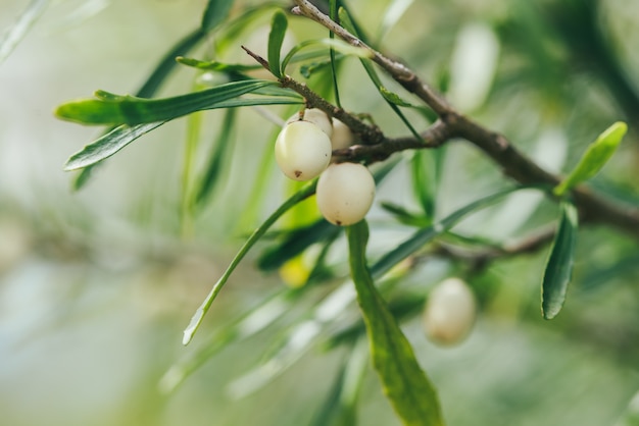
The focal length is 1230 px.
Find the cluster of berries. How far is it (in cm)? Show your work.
Position in the image: (315, 161)
Edge pixels: (292, 116), (361, 218)
Apparent size = √((361 − 292)² + (218 − 116)²) = 123 px
Real size ≈ 1.4 cm
Depth = focal length × real size ÷ apparent size = 1230 × 1.4 ÷ 123 = 14.0 cm
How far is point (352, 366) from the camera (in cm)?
18.8
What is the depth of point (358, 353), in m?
0.190
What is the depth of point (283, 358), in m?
0.174
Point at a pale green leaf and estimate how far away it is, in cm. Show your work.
Position in the image: (559, 262)
Edge pixels: (548, 318), (572, 203)
Apparent size = √((572 − 548)² + (318 − 203)²) = 117 px
Real size ≈ 1.4 cm
Depth = focal length × real size ÷ apparent size = 1230 × 1.4 ÷ 117 = 14.7 cm
